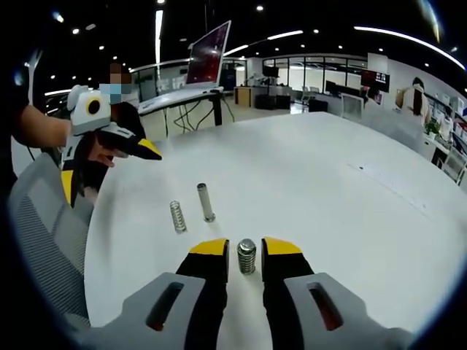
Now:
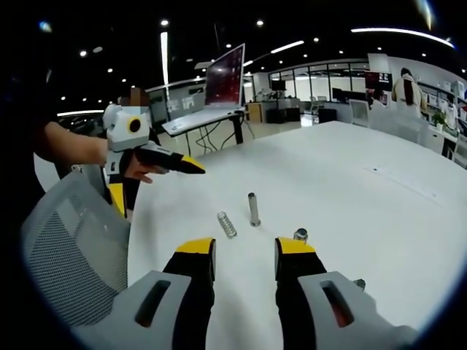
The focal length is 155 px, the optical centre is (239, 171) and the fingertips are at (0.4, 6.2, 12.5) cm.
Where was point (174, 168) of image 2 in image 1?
[132, 152]
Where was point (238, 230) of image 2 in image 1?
[188, 224]
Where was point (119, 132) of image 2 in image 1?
[78, 114]
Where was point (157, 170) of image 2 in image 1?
[118, 153]
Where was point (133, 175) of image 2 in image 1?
[97, 158]
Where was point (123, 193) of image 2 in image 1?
[72, 180]
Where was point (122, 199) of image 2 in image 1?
[70, 187]
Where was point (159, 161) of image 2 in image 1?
[118, 144]
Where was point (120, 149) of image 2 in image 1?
[80, 132]
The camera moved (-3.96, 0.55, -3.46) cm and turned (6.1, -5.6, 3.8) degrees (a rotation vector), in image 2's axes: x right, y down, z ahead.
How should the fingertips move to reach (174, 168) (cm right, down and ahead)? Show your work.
Match in image 1: (132, 152)
Lens distortion: too large to triangulate
Depth by eye ≈ 25.6 cm
Right of the camera ≈ -11.4 cm
Down from the camera ≈ -0.6 cm
From the fingertips = (right, down, depth) - fingertips = (-11.4, -0.6, 25.6) - (0.4, 6.2, 12.5) = (-11.8, -6.8, 13.1) cm
If I closed now, would that point be between the fingertips? no
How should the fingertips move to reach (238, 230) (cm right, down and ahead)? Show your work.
Match in image 1: (188, 224)
Lens distortion: too large to triangulate
Depth by eye ≈ 22.9 cm
Right of the camera ≈ -0.1 cm
Down from the camera ≈ 9.1 cm
From the fingertips = (right, down, depth) - fingertips = (-0.1, 9.1, 22.9) - (0.4, 6.2, 12.5) = (-0.5, 2.9, 10.4) cm
If I closed now, would that point be between the fingertips? no
